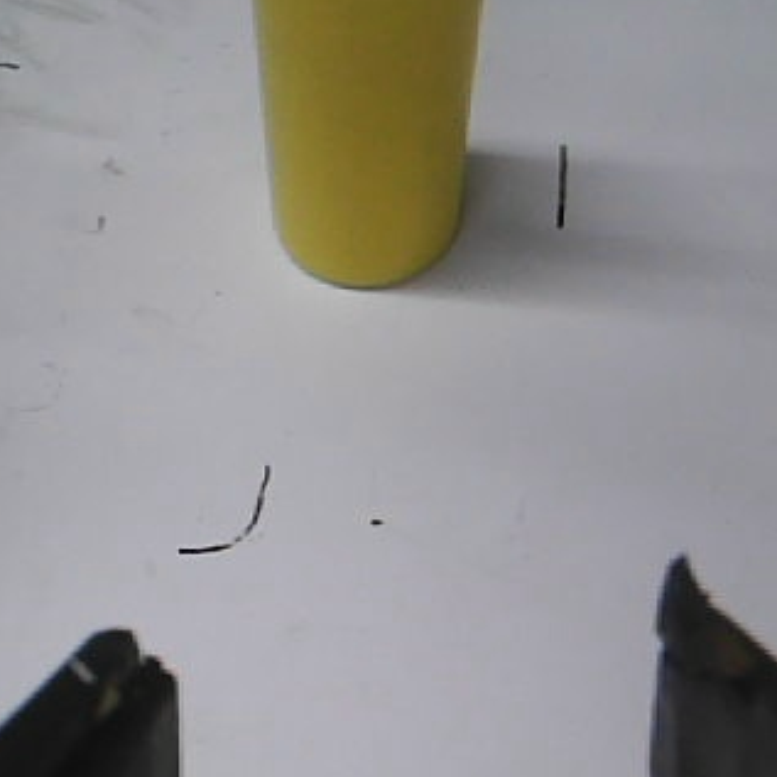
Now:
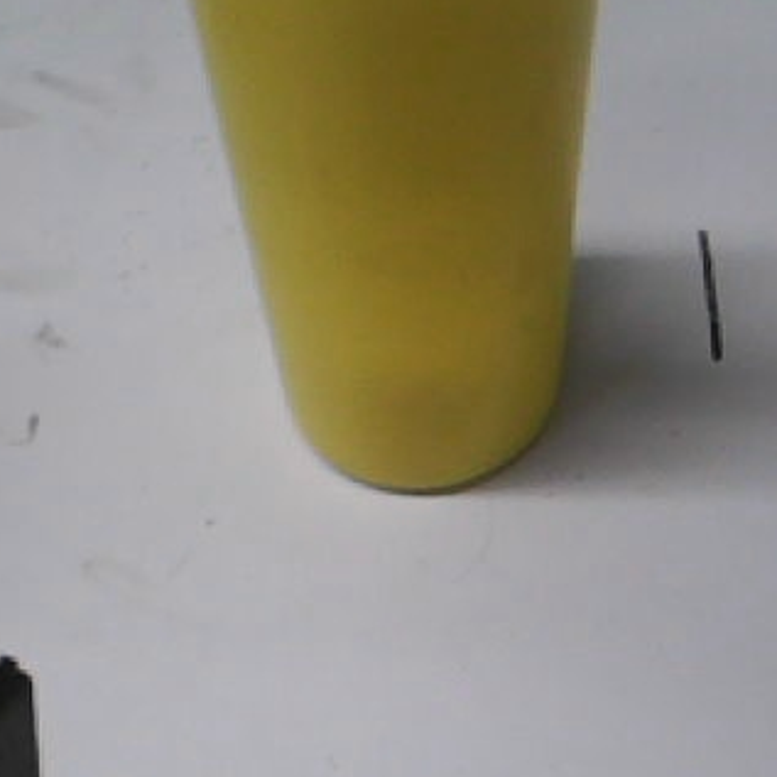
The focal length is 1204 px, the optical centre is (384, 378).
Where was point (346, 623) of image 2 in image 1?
[302, 359]
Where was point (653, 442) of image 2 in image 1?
[509, 271]
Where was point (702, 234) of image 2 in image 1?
[562, 147]
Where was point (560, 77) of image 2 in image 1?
[460, 18]
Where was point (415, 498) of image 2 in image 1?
[352, 291]
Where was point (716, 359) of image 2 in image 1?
[560, 227]
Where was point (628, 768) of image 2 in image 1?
[467, 449]
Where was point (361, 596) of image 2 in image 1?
[313, 344]
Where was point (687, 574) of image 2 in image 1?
[519, 349]
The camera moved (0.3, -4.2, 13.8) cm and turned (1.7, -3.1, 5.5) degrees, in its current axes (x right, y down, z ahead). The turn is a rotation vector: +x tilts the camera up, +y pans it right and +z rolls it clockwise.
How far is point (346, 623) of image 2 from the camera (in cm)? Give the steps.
Match in image 1: (302, 359)
Lens distortion: small
With the camera's turn undone = (302, 359) rotated by (-1.7, 3.1, -5.5) degrees = (367, 399)
Parallax in y = 399 - 623 = -224 px
Pixels from centre = 399 - 378 = 21 px
Depth = (focal length * move down - pixels from centre * move ahead) / parallax = (1204 * (-4.2) - 21 * 13.8) / (-224) = (-5056.8 - 289.8) / (-224) = -5346.6 / (-224) = 23.9 cm
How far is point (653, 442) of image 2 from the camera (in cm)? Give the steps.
Match in image 1: (509, 271)
Lens distortion: small
With the camera's turn undone = (509, 271) rotated by (-1.7, 3.1, -5.5) degrees = (566, 292)
Parallax in y = 292 - 442 = -150 px
Pixels from centre = 292 - 378 = -86 px
Depth = (focal length * move down - pixels from centre * move ahead) / parallax = (1204 * (-4.2) - (-86) * 13.8) / (-150) = (-5056.8 - (-1186.8)) / (-150) = -3870 / (-150) = 25.8 cm
